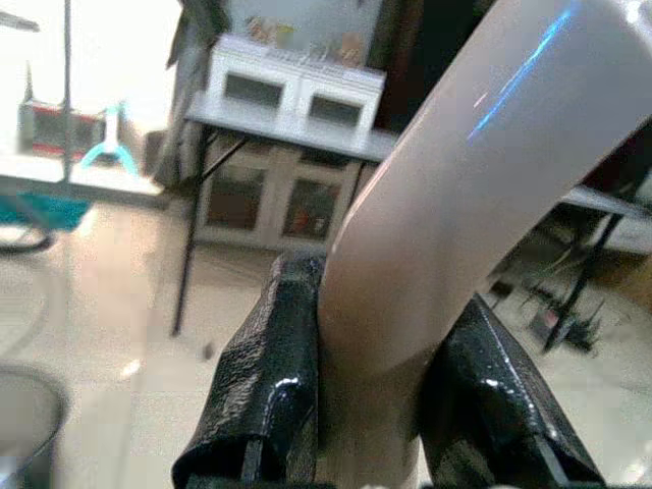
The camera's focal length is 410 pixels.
Input: Please report the distance between the lens and the spot at pixel (237,335).
Output: Approx. 2.5 in.
Input: If I drew a straight line from the spot at pixel (272,313) to the spot at pixel (343,469), how long would it be?
Output: Approx. 1.3 in.
Input: Quick one: how much further out is the spot at pixel (117,460) than the spot at pixel (495,334)?
Output: Approx. 30.4 in.
Input: For this image, is the spot at pixel (272,313) less than 4 in away from the camera?
Output: Yes.
Input: Estimate how far from the lens the spot at pixel (91,470) is.
Output: Approx. 32.0 in.
Input: Tell me the distance between the camera and the spot at pixel (412,358).
Output: Approx. 2.4 in.
Input: The spot at pixel (91,470) is how far from the spot at pixel (412,358)?
Output: Approx. 38.8 in.
Input: What's the 3D distance the spot at pixel (495,334) to the spot at pixel (117,460)?
Output: Approx. 38.9 in.
